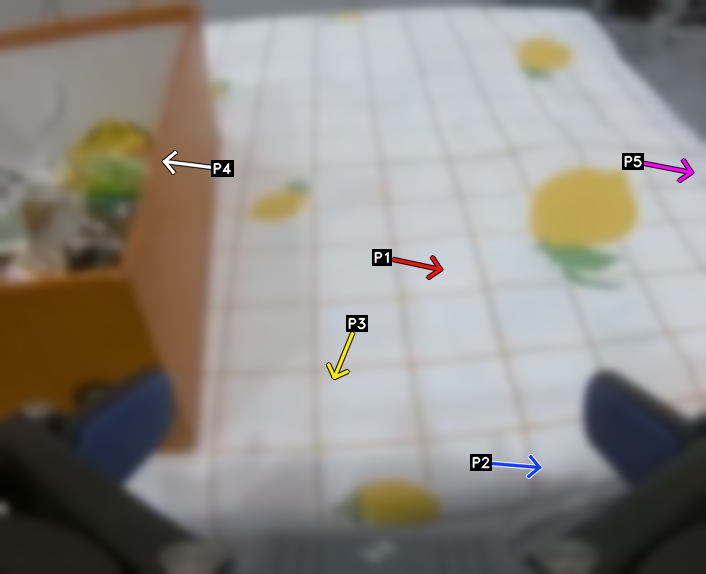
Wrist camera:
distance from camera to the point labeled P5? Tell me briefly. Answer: Close to 0.417 metres.
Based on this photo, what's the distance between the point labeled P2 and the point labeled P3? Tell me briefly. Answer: About 0.106 metres, straight-line.
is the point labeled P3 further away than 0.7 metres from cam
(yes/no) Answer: No
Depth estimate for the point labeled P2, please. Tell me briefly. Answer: Estimated at 0.266 metres.
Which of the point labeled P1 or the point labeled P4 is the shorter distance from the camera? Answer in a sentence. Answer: The point labeled P4 sits closer.
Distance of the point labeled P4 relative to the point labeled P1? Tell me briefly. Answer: Looks like 0.165 metres.
